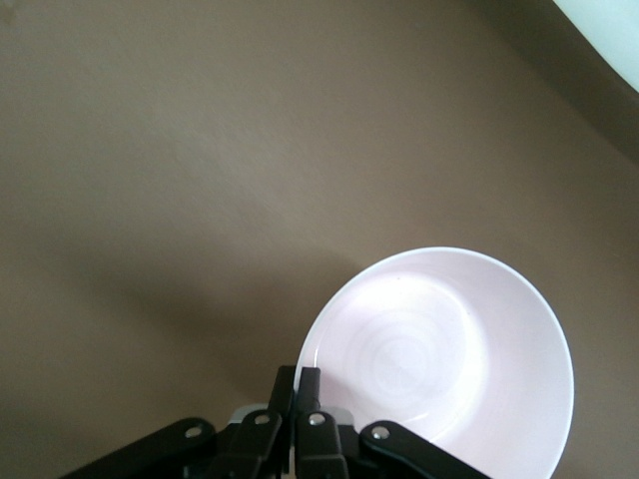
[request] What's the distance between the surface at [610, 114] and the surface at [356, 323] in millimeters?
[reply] 290 mm
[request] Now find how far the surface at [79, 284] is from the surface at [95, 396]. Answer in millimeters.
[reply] 73 mm
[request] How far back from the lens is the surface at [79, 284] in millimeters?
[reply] 241 mm
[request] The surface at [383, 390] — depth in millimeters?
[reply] 190 mm
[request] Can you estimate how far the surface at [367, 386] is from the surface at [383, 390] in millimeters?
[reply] 9 mm
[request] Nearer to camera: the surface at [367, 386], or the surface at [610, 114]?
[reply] the surface at [367, 386]
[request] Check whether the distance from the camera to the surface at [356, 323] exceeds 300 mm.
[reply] no
